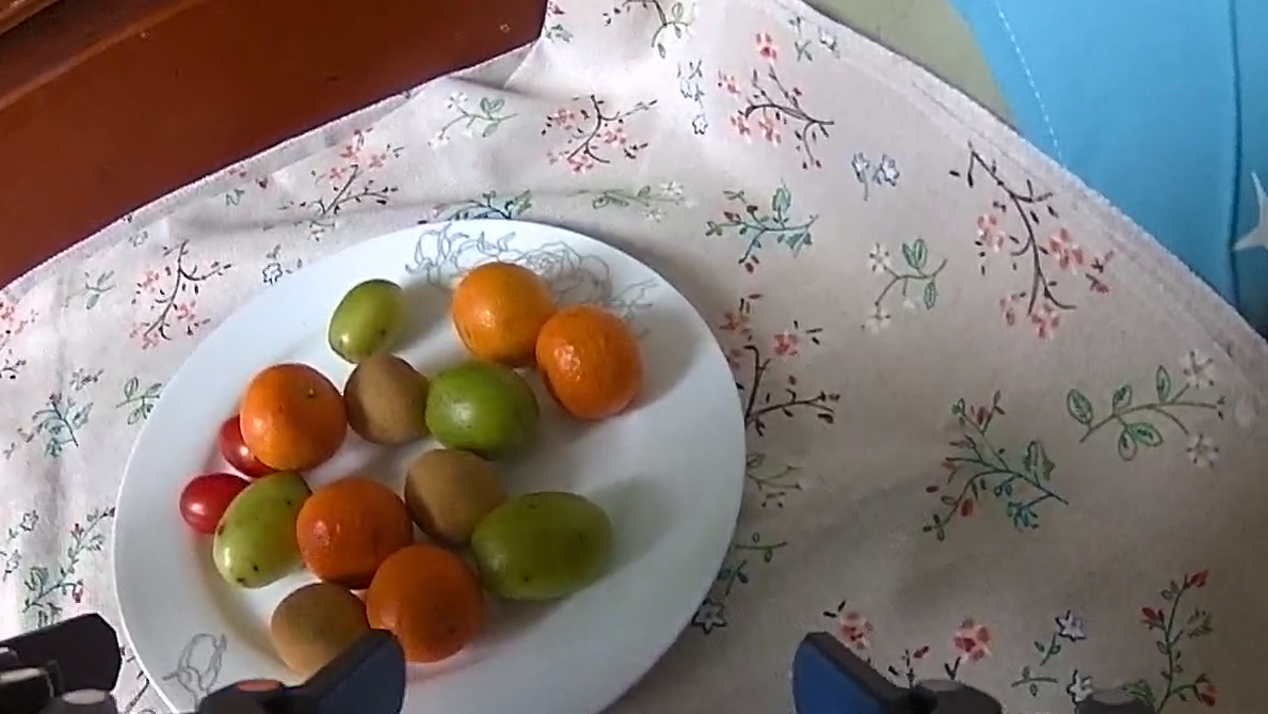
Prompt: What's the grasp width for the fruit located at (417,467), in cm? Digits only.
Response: 2.4

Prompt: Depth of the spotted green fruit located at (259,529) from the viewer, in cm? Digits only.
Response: 20.8

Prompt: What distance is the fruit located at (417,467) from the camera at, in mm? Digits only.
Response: 213

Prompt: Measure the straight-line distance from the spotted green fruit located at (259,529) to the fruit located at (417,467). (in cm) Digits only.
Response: 4.9

